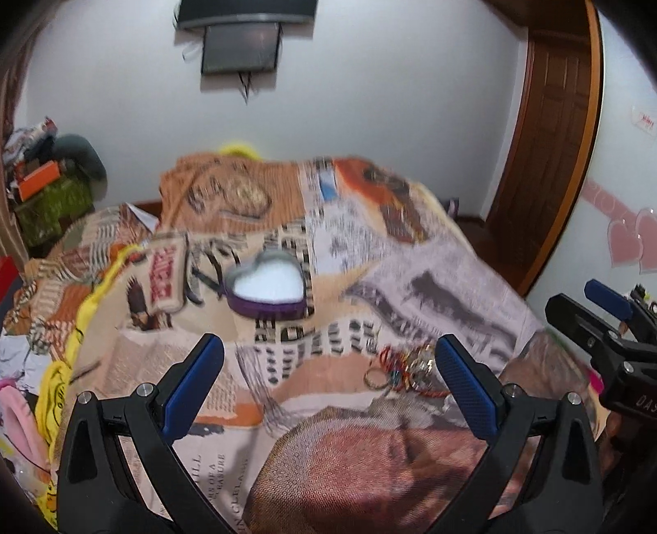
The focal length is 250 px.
What's the depth to the surface at (273,59)? Use a full sentence. -> Seen from the camera, the surface at (273,59) lies at a depth of 36.9 in.
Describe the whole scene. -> A room with pale walls is seen past black gripper jaws, with a large surface covered in a newspaper-print cloth in the middle. A heart-shaped container and a small pile of bangles or jewellery sit on the cloth. Dark screens or boxes hang on the back wall, a wooden door is on the right, and assorted clutter is on the left.
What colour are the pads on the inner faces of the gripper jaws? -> The pads are blue.
Is the surface at (327,295) farther from the camera than the surface at (203,215), or is it the other way around? Use a full sentence. -> Of the surface at (327,295) and the surface at (203,215), the one with the larger depth is the surface at (203,215).
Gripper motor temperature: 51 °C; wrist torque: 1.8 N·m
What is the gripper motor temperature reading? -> 51 °C
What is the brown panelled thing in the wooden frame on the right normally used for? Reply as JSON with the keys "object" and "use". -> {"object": "door", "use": "closing off or giving access to a room"}
What is the distance between the heart-shaped box located at (266,288) and the surface at (203,215), measured point to point? Use a full sentence. -> The real-world distance between the heart-shaped box located at (266,288) and the surface at (203,215) is approximately 12.8 in.
